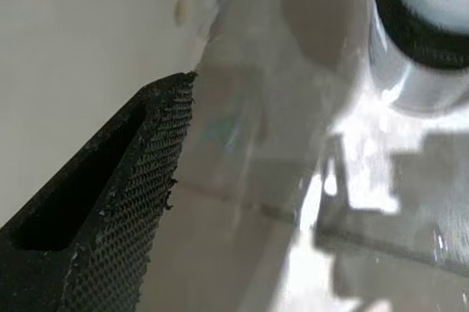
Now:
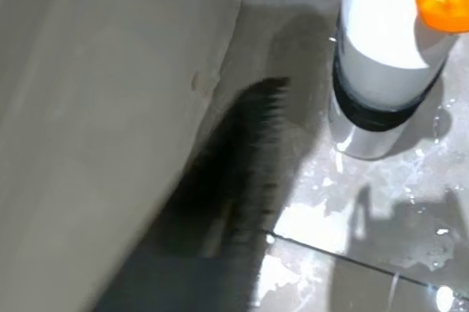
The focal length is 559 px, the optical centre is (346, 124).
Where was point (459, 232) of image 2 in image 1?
out of view
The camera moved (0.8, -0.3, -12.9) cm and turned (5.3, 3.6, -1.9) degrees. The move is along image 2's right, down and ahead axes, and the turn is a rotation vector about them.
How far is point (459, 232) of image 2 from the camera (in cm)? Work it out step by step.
Match in image 1: out of view, so can't triangulate
Depth ~ 45.9 cm
